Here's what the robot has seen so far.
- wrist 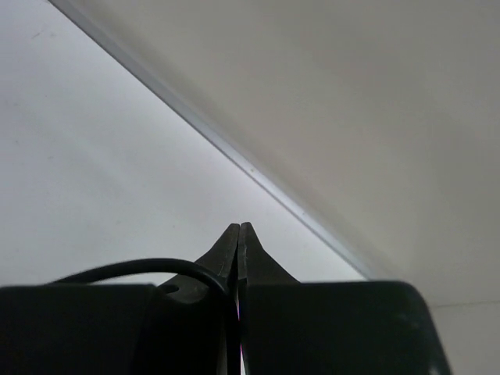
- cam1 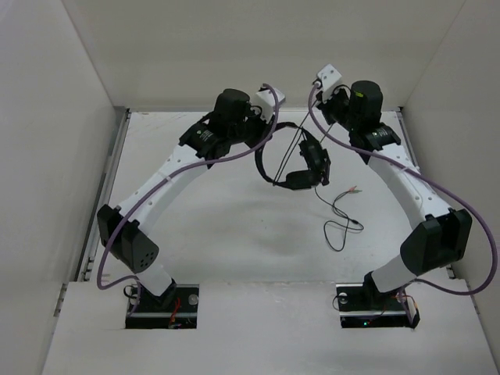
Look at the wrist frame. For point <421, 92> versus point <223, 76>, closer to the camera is point <421, 92>.
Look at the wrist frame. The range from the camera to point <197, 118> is 22.2 inches.
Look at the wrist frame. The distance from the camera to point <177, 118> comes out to 21.2 inches.
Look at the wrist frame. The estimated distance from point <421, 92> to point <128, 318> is 16.1 inches.
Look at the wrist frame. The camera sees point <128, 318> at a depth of 1.2 inches.
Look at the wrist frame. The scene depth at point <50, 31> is 19.4 inches.
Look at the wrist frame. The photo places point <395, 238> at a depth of 21.4 inches.
